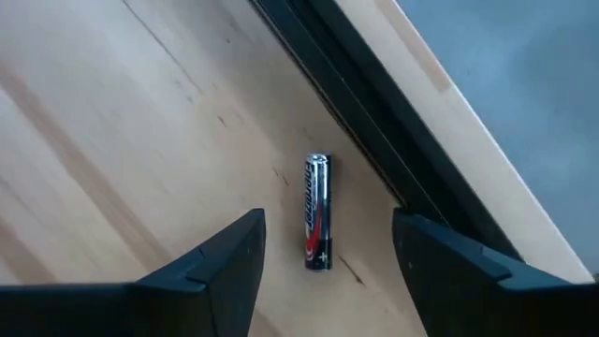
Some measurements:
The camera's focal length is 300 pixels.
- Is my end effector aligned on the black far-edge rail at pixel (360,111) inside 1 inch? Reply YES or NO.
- NO
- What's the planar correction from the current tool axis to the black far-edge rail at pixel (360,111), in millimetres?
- right 9 millimetres; up 37 millimetres
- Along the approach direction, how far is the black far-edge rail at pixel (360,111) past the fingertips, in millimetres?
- 10 millimetres
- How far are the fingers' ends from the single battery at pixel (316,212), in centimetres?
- 0.7 centimetres
